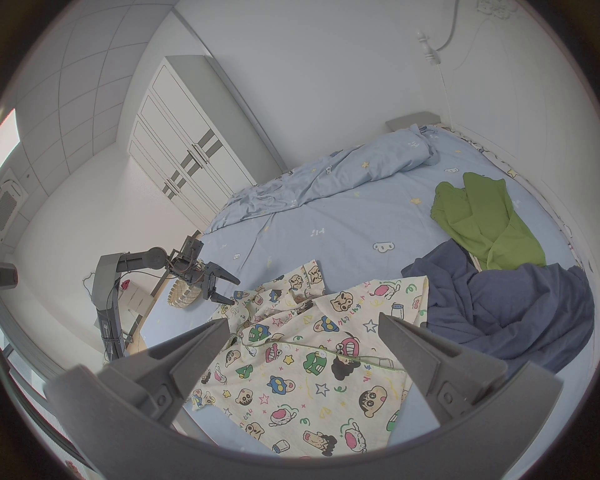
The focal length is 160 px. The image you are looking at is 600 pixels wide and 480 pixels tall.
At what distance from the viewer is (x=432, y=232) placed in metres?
0.33

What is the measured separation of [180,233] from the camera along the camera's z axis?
2973 mm

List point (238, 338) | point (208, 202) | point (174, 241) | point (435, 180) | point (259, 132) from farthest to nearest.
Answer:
point (174, 241) → point (208, 202) → point (259, 132) → point (435, 180) → point (238, 338)

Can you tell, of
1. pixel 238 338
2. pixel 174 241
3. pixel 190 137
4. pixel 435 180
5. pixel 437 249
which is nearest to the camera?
pixel 437 249

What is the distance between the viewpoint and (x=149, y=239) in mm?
2487

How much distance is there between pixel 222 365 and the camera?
0.33 m

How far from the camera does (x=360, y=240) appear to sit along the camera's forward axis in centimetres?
43.1

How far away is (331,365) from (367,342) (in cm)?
7.9

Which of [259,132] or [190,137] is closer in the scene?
[190,137]

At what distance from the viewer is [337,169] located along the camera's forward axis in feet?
2.26

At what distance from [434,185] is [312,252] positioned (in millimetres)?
456

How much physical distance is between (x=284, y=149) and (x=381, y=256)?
164.4 cm

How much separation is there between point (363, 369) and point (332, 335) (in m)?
0.09

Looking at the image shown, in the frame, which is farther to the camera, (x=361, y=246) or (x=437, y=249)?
(x=361, y=246)

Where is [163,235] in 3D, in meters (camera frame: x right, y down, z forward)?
(-2.732, -0.105, 2.656)

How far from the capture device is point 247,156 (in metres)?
1.35

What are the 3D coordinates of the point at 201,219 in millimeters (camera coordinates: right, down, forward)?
(-1397, -302, 2091)

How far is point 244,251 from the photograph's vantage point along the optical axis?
2.344ft

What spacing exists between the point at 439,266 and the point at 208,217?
2360 mm

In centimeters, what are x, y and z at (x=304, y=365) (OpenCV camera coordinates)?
(1.0, 24.3, 26.8)

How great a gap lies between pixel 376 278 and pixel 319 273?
5.85 inches

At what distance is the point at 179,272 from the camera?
0.37 m

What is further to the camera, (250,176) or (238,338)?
(250,176)
